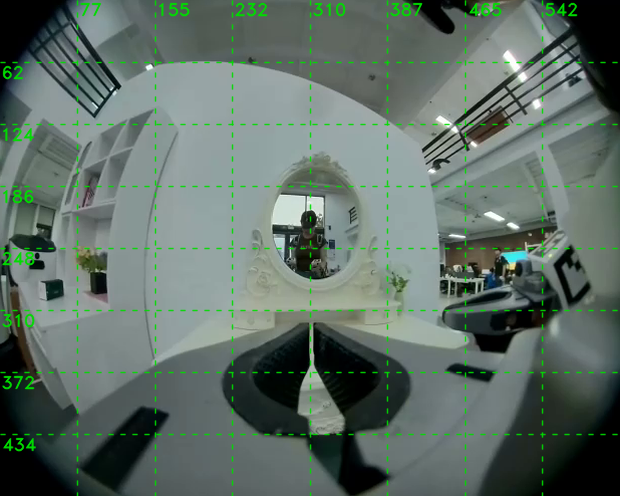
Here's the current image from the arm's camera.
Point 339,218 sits 801 mm from the camera.
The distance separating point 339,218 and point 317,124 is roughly 658 mm.
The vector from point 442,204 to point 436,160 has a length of 1052 mm.
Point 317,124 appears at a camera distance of 817 mm.
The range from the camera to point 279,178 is 709 mm.
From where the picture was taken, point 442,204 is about 2874 mm away.
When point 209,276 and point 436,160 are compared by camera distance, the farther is point 436,160.
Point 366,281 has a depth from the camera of 724 mm.
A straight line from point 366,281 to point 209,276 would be 783 mm long.
